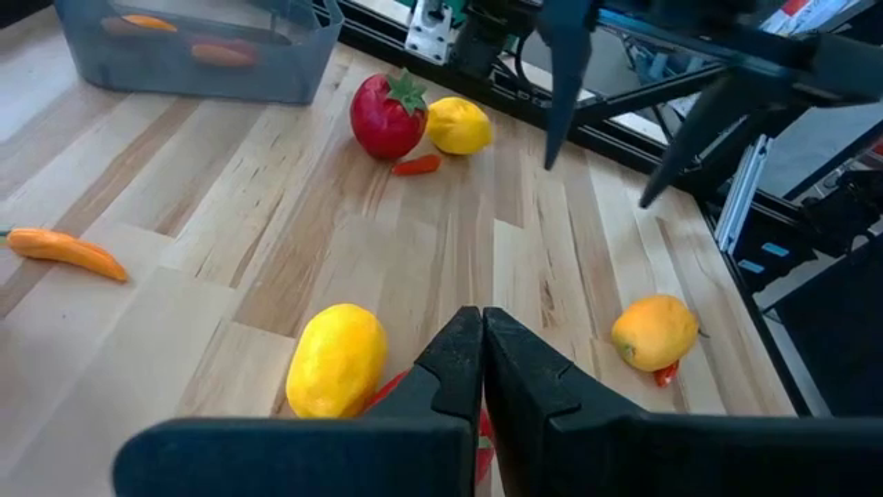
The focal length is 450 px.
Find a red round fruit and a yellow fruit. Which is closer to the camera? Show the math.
Red round fruit: at (388, 109), depth ≈ 36.7 cm
Yellow fruit: at (338, 359), depth ≈ 22.4 cm
Compare the depths: 22.4 < 36.7
Answer: yellow fruit
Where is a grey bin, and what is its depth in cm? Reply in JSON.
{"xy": [213, 33], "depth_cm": 32.7}
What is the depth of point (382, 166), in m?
0.400
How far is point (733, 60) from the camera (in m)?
0.208
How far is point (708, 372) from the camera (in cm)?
39.7
